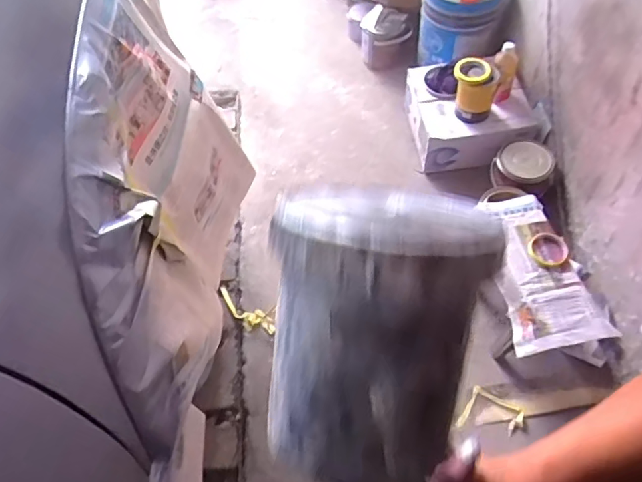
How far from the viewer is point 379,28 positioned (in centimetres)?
193.5

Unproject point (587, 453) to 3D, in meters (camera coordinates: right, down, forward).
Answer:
(0.182, 0.145, 0.353)

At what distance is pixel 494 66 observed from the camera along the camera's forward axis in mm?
1551

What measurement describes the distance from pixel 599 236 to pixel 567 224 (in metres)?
0.128

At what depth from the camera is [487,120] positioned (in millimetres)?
1585

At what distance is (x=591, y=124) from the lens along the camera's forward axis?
1319mm

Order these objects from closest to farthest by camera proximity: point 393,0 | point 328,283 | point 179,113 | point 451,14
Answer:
1. point 328,283
2. point 179,113
3. point 451,14
4. point 393,0

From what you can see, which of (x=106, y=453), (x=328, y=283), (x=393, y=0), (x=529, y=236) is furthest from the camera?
(x=393, y=0)

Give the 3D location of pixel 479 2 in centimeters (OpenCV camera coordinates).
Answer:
(49.1, -74.0, 160.1)

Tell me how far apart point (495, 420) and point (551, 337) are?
0.886ft

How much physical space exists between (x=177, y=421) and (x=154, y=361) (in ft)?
0.570

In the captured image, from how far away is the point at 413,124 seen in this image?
69.65 inches

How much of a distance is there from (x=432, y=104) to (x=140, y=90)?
1.053 meters

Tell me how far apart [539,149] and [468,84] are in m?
0.288

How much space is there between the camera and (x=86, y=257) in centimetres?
59.4

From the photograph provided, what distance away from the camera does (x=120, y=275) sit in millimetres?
643

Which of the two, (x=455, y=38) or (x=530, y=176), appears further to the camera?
(x=455, y=38)

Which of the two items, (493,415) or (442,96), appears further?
(442,96)

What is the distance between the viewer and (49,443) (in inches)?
29.22

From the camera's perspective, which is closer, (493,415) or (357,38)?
(493,415)

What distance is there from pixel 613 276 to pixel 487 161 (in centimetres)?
53.0

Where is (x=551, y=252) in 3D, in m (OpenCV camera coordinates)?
(0.543, 0.028, 1.218)

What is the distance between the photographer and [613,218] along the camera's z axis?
1271mm
